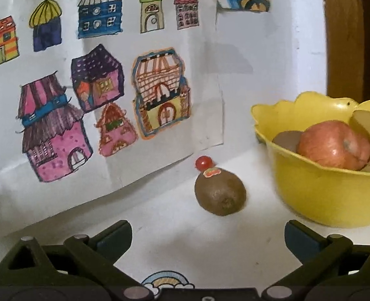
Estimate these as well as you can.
How far away does the red apple near (334, 144) sit from the point where this was shot (mm)? A rough figure will do. Spell it out. -> One hundred ninety millimetres
Give the depth of the spot at (273, 205) relative to the camera. Measure in mm. A rough figure will do. Spell it out. -> Two hundred seventy-eight millimetres
Checking: how far is the small red sticker near (211, 171) from my camera right now (mm)? A rough figure will do. Spell it out. -> Two hundred seventy-five millimetres
need distance the red apple near (334, 144) to the brown fruit near (285, 139)
Measure in mm. A rough figure will do. Spell it out. -> Sixty-three millimetres
Could you estimate how far the brown fruit near (285, 139) is from the camera (mm)? A rough figure will do. Spell it out. -> Two hundred forty-seven millimetres
